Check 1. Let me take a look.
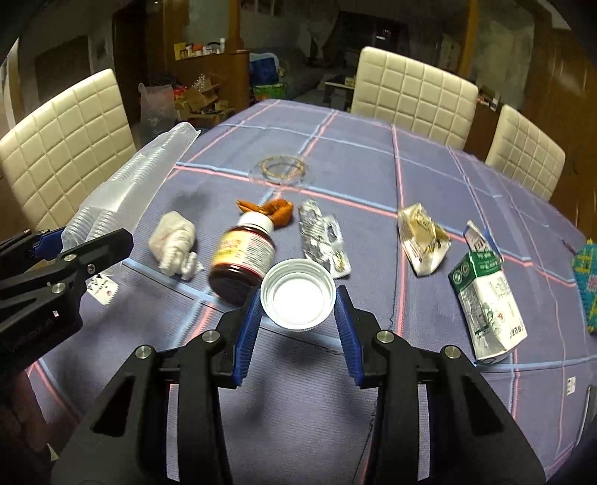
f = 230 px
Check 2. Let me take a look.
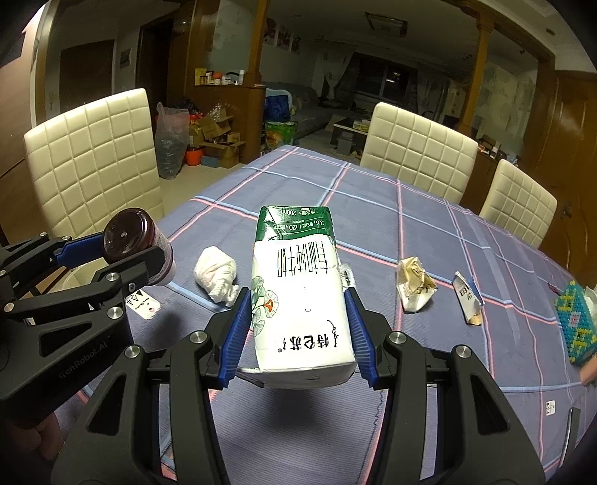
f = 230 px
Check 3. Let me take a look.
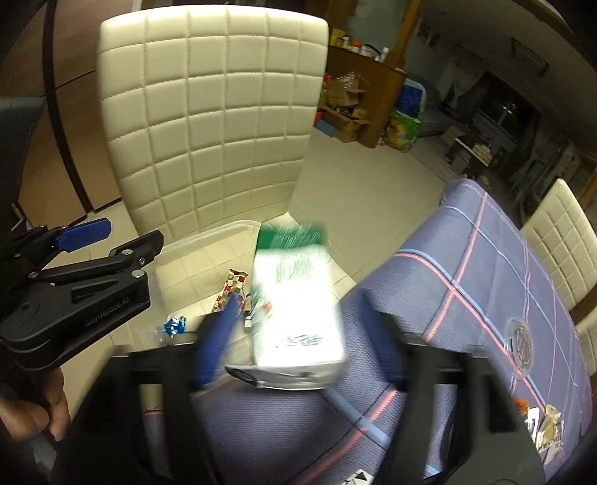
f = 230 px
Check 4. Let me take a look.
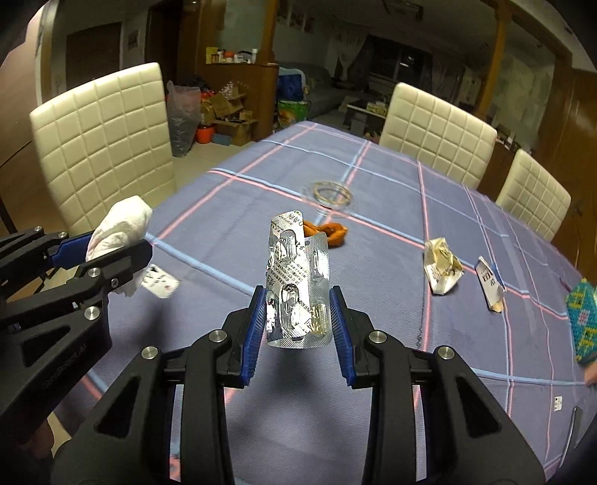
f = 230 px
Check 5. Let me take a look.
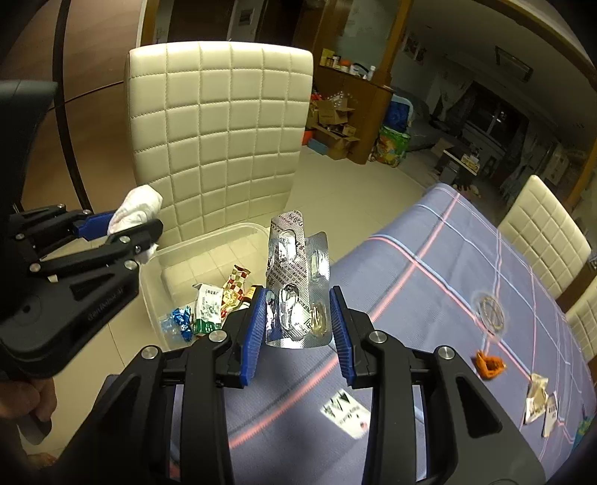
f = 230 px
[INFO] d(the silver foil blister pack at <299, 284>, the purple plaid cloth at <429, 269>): 23.9 cm
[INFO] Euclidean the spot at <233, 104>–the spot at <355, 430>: 50.0 cm
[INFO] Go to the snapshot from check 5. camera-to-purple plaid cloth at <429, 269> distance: 27.1 cm
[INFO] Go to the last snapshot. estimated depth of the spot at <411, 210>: 38.0 cm
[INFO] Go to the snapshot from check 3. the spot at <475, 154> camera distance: 219.9 cm
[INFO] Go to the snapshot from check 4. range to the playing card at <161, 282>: 19.7 cm
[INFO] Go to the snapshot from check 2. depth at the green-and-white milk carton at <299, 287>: 10.8 cm
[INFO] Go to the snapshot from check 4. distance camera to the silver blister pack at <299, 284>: 10.8 cm
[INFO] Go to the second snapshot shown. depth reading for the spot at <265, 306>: 10.3 cm
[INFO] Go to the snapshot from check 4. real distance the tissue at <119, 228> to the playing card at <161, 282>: 11.3 cm
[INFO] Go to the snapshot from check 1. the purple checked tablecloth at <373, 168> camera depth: 32.6 cm
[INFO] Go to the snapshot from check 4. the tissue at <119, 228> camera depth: 10.1 cm
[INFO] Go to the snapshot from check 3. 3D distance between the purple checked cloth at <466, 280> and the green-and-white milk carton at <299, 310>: 22.4 cm
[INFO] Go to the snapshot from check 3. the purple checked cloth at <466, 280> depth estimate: 21.1 cm
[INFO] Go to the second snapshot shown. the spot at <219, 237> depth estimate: 30.4 cm
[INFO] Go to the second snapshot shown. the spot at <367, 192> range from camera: 48.7 cm
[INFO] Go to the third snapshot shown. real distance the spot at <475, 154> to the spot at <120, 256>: 340.6 cm
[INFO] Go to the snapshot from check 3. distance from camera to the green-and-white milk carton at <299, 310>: 10.2 cm
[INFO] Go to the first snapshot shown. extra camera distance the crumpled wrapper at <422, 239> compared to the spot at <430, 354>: 13.5 cm
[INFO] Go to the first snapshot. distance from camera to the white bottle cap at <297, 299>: 12.1 cm
